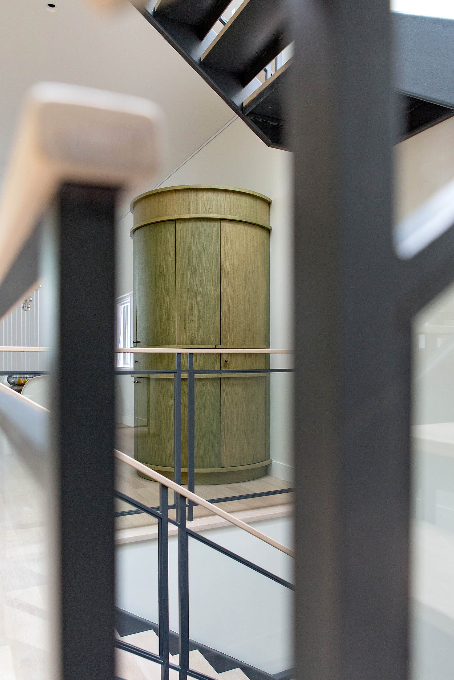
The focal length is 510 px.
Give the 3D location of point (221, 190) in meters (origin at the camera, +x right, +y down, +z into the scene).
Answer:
(-0.03, -0.89, 3.06)

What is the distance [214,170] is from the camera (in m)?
3.94

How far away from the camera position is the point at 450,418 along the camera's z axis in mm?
1802

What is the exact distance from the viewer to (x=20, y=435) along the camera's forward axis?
8.2 inches

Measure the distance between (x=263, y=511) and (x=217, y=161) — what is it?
2.57m

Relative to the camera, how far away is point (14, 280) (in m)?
0.23

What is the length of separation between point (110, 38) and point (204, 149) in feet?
4.29

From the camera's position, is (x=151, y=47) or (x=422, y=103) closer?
(x=422, y=103)

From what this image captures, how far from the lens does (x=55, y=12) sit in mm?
2675

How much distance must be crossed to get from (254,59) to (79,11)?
1488 millimetres

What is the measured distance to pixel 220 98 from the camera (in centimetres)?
342

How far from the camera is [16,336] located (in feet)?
24.2

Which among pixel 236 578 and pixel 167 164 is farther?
pixel 167 164

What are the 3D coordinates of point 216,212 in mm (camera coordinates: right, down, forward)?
(-60, -750, 3042)

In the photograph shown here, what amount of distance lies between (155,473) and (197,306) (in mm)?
1872

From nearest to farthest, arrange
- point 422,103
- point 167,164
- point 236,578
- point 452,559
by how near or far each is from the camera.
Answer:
point 452,559 → point 422,103 → point 236,578 → point 167,164

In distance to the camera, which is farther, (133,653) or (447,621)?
(133,653)

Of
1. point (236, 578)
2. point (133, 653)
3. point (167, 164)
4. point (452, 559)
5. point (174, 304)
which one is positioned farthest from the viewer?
point (167, 164)

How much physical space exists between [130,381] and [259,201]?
1454 millimetres

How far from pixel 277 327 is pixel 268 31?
6.37ft

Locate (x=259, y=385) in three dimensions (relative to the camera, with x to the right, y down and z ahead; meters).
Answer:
(0.19, 0.28, 3.10)

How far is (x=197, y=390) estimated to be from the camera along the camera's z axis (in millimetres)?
2951

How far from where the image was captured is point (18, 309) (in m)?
7.43
